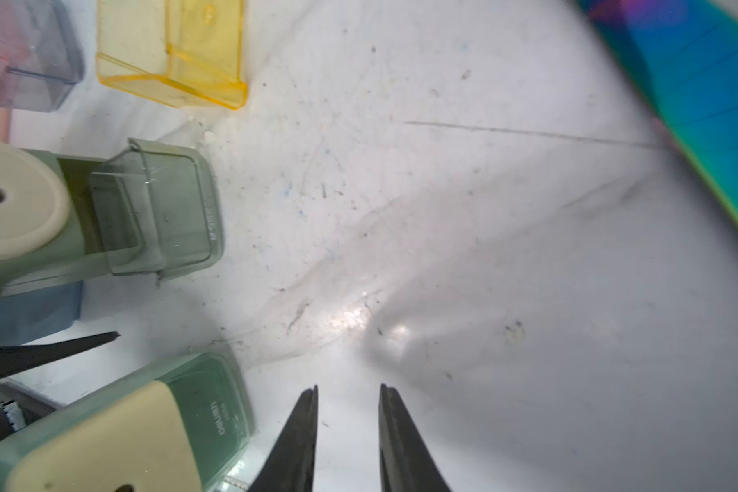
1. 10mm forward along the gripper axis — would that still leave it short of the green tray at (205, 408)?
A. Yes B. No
A
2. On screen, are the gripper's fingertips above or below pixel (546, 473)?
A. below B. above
B
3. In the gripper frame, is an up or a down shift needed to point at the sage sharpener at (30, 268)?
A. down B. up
B
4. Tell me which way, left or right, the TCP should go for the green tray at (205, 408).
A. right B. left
B
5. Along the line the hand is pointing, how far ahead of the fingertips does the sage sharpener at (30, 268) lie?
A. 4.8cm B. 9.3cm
A
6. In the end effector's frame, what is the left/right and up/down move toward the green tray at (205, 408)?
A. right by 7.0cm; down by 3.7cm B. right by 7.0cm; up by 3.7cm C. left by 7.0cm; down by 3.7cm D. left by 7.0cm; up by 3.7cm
C
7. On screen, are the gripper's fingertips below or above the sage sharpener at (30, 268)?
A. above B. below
B
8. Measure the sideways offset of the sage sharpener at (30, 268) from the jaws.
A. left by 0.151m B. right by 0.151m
A
